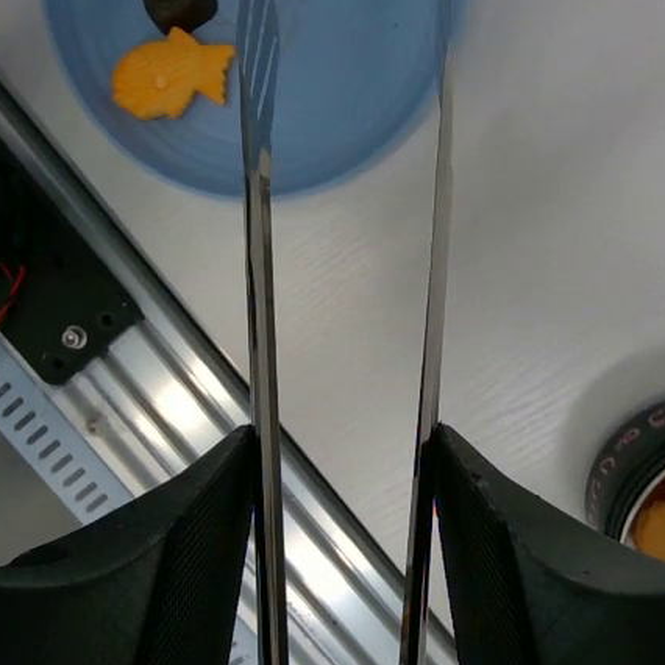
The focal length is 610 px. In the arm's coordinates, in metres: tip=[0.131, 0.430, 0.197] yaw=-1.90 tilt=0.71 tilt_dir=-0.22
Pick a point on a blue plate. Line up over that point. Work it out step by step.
Blue plate: at (359, 28)
Spot straight below the gripper: (378, 330)
Offset right in the picture: about -0.011 m
Offset up in the picture: about 0.149 m
Picture right, in the arm's axes = (cos(yaw), sin(yaw)) = (cos(-1.90), sin(-1.90)) = (-0.323, -0.946)
Picture up, in the arm's axes = (-sin(yaw), cos(yaw)) = (0.946, -0.323)
Move = offset right * picture right + offset up * picture up = -0.011 * (-0.323, -0.946) + 0.149 * (0.946, -0.323) = (0.145, -0.038) m
Target = tip + move = (0.131, 0.430) + (0.145, -0.038) = (0.276, 0.392) m
Length of the move = sqrt(0.145^2 + (-0.038)^2) = 0.150 m
Lined up before the move (within 0.02 m)? 0.150 >= 0.02, so no
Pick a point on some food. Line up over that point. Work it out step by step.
Food: at (158, 78)
Spot straight below the gripper: (378, 330)
Offset right in the picture: about -0.107 m
Offset up in the picture: about 0.123 m
Picture right, in the arm's axes = (cos(yaw), sin(yaw)) = (cos(-1.90), sin(-1.90)) = (-0.323, -0.946)
Picture up, in the arm's axes = (-sin(yaw), cos(yaw)) = (0.946, -0.323)
Move = offset right * picture right + offset up * picture up = -0.107 * (-0.323, -0.946) + 0.123 * (0.946, -0.323) = (0.151, 0.061) m
Target = tip + move = (0.131, 0.430) + (0.151, 0.061) = (0.282, 0.491) m
Length of the move = sqrt(0.151^2 + 0.061^2) = 0.163 m
Lined up before the move (within 0.02 m)? 0.163 >= 0.02, so no
